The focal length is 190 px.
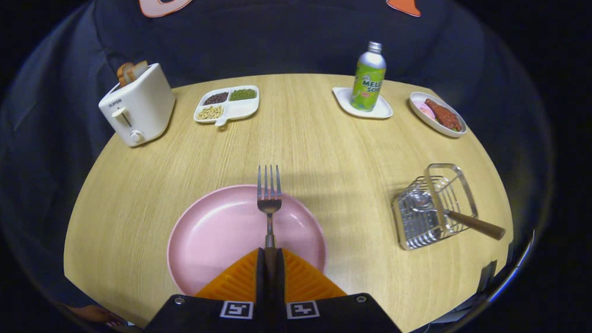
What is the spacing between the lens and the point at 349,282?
0.201 m

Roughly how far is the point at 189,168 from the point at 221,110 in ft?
0.625

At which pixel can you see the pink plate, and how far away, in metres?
(220,236), 0.231 metres

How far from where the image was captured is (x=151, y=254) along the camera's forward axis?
20.5cm

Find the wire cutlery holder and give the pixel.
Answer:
(431, 207)

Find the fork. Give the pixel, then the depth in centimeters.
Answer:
(269, 202), 18.4 centimeters

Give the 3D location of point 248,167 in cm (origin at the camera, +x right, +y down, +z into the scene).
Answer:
(-8.1, 0.1, 32.4)

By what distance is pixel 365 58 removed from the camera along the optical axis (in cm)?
32.7

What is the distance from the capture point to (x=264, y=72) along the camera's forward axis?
2.111 feet

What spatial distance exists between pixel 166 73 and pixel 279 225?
0.833 meters

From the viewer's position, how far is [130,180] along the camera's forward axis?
0.291m

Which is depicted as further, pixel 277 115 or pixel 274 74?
pixel 274 74

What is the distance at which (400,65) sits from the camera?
0.582 metres

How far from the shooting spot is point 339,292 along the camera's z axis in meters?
0.080

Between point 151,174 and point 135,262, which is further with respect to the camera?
point 151,174

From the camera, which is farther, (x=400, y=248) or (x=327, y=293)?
(x=400, y=248)

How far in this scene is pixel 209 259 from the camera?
208 mm

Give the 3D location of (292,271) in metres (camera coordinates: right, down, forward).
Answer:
(0.000, 0.075, 0.103)

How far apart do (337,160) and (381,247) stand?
0.181 metres

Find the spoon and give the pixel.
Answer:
[469,221]

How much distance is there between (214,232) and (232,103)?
1.137 ft
